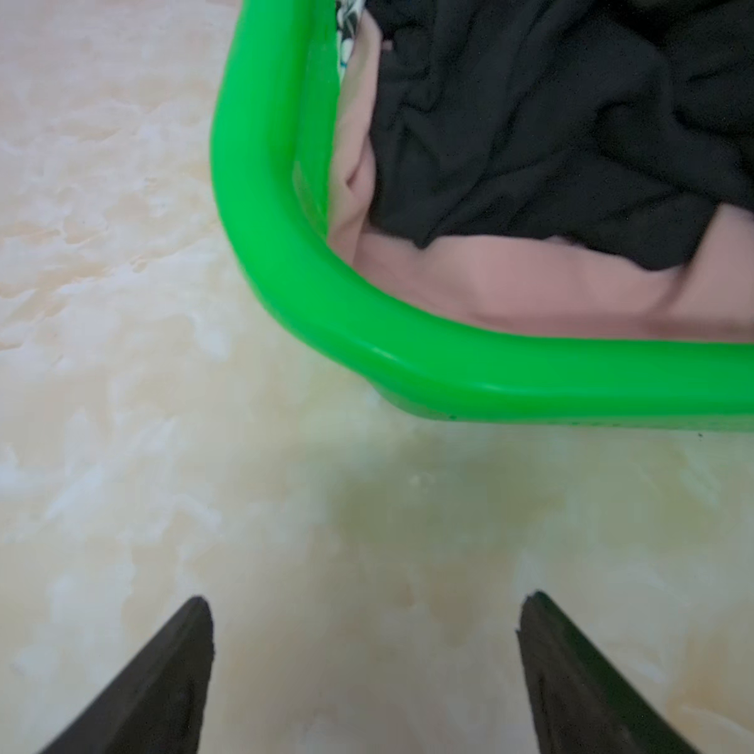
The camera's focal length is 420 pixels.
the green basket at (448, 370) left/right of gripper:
right
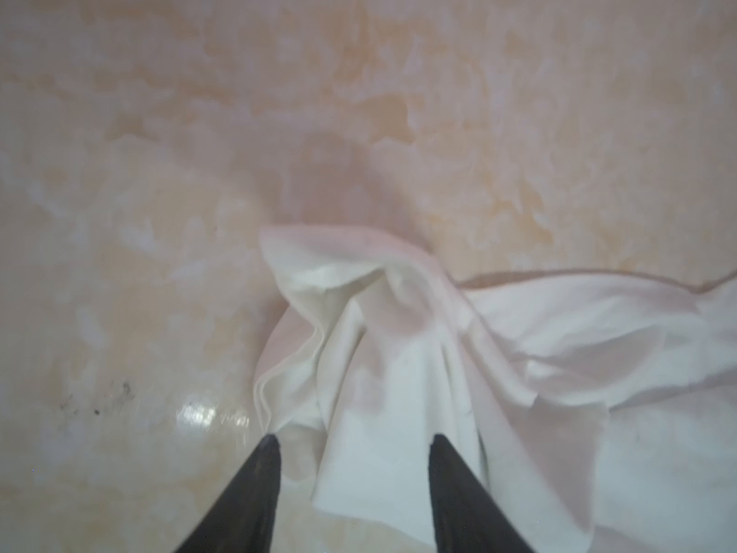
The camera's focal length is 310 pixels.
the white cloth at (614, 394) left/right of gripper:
right
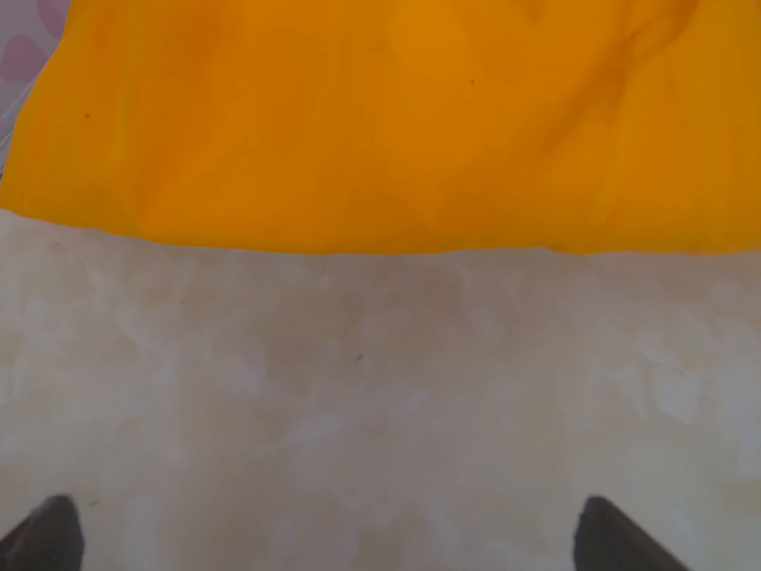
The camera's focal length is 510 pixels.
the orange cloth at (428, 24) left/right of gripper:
right
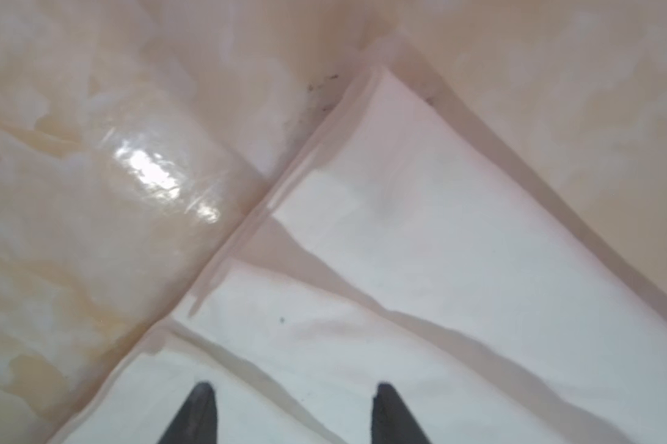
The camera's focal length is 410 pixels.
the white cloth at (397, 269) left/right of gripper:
right
